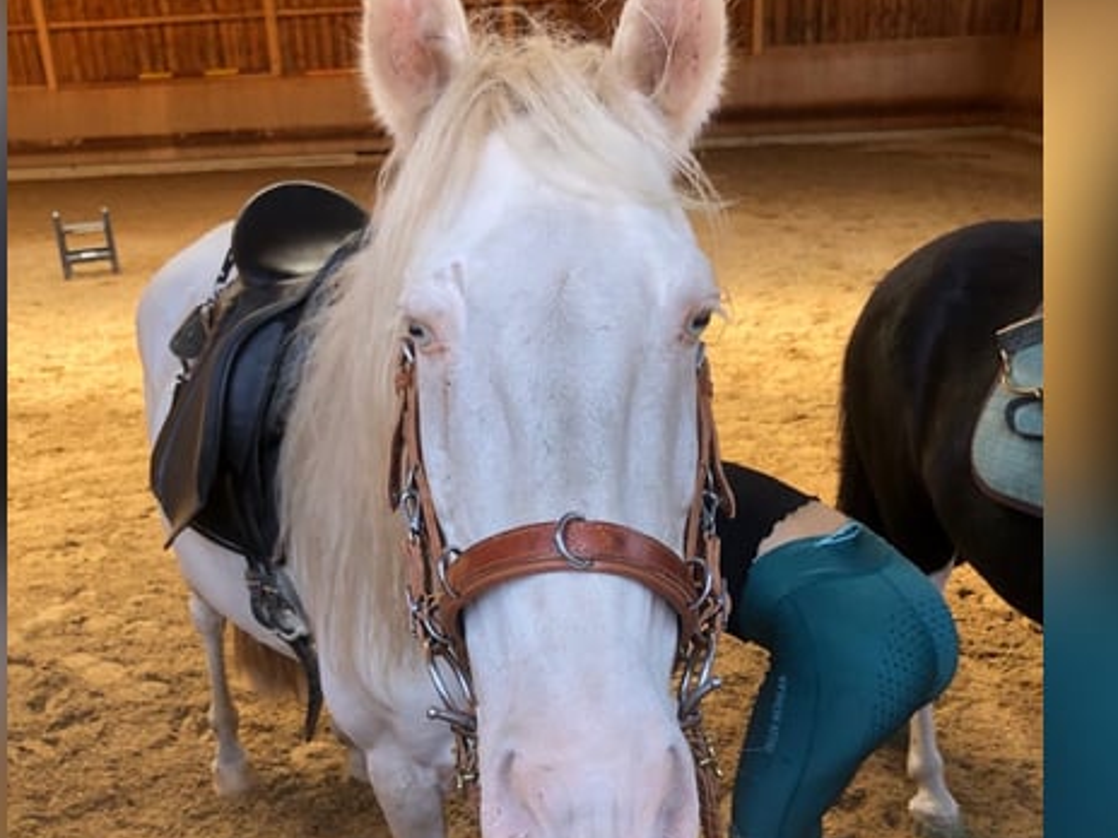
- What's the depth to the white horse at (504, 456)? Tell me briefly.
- 1.41 metres.
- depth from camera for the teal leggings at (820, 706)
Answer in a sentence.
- Its depth is about 2.02 metres.
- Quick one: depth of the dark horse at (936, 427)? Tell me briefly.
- Around 2.92 metres.
